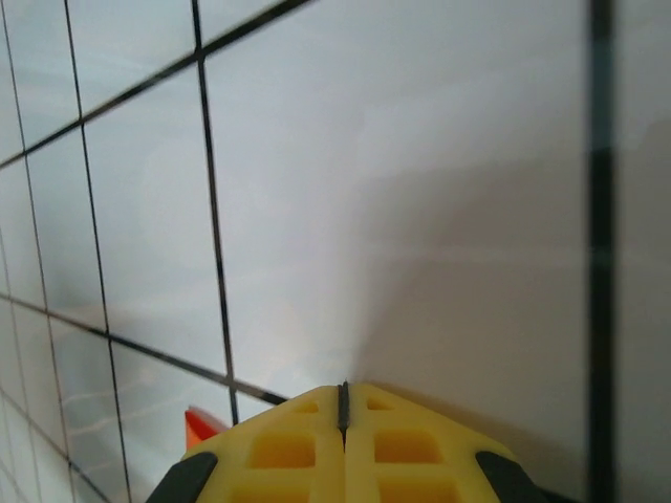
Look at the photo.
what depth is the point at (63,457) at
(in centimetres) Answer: 27.9 centimetres.
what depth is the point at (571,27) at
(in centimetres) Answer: 6.0 centimetres.
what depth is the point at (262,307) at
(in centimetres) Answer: 11.6 centimetres.
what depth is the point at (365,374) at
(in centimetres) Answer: 9.4 centimetres.
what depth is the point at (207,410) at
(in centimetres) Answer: 14.4 centimetres.
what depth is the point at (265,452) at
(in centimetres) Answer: 7.2 centimetres.
